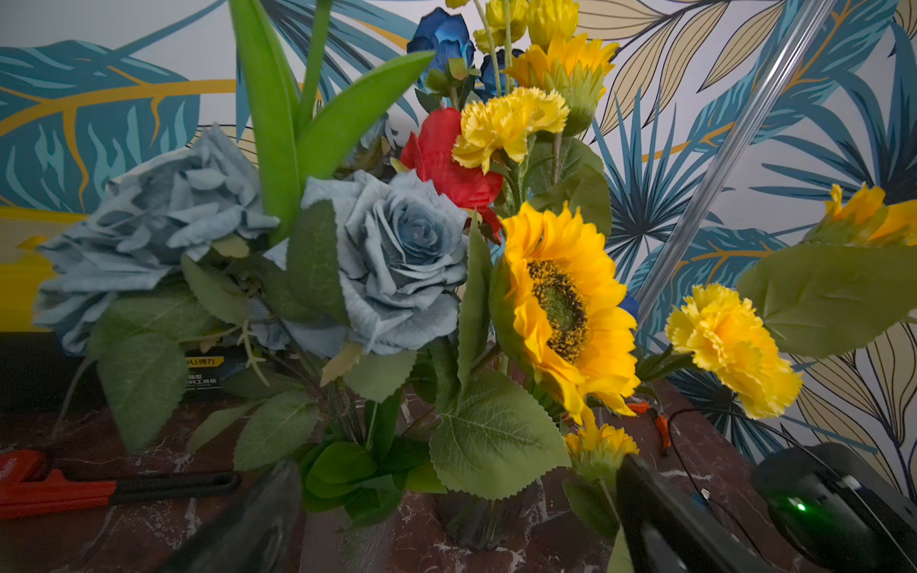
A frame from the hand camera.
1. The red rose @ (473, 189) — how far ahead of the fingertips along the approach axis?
6.0in.
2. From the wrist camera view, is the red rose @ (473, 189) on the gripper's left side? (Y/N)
N.
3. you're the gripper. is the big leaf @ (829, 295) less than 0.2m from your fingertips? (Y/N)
N.
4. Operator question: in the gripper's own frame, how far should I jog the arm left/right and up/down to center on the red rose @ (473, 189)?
Right by 0.4in, then up by 1.8in.
